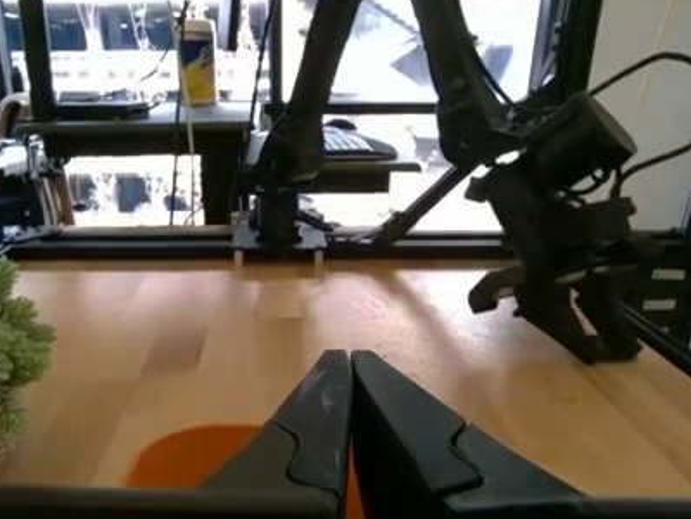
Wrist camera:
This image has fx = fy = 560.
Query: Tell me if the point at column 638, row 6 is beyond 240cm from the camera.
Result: Yes.
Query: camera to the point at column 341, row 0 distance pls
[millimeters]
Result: 615mm.
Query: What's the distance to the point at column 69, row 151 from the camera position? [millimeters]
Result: 1039mm.
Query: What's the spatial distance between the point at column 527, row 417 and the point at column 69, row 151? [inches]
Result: 38.0in.
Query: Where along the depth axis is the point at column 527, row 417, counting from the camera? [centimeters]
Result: 42.7cm.
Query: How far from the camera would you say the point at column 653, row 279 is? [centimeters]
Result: 81.1cm.
